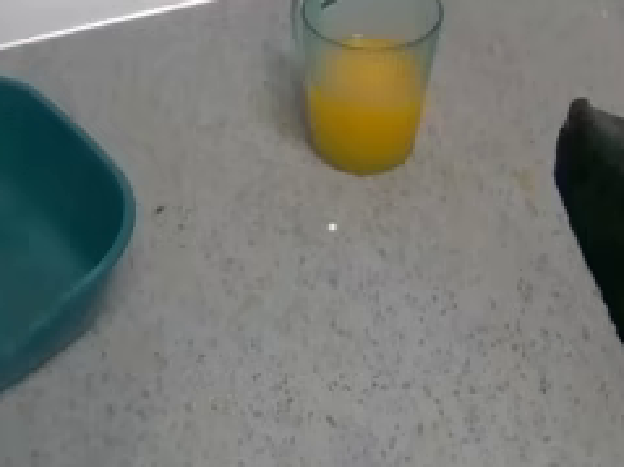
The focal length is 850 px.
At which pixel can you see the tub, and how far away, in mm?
(9,241), 524 mm

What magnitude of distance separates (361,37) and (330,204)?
0.361ft

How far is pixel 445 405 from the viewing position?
1.518ft

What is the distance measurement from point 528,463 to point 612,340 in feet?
0.302

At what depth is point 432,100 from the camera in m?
0.620

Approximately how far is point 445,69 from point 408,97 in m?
0.132

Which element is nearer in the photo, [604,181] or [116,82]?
[604,181]

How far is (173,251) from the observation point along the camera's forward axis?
523 millimetres

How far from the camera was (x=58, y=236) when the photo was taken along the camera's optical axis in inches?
20.44

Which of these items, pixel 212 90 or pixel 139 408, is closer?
pixel 139 408

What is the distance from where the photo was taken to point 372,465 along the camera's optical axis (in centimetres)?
43.9

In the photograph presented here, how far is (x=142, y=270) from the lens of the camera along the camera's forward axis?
1.684 ft

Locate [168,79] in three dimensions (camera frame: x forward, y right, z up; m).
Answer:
(0.635, -0.111, 0.118)

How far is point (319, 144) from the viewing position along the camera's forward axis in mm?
570

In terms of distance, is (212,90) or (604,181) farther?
(212,90)

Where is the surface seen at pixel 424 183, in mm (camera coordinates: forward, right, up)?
(567, 71, 33)

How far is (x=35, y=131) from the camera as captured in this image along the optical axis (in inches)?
20.05

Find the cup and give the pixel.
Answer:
[366, 71]

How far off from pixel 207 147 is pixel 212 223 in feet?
0.228
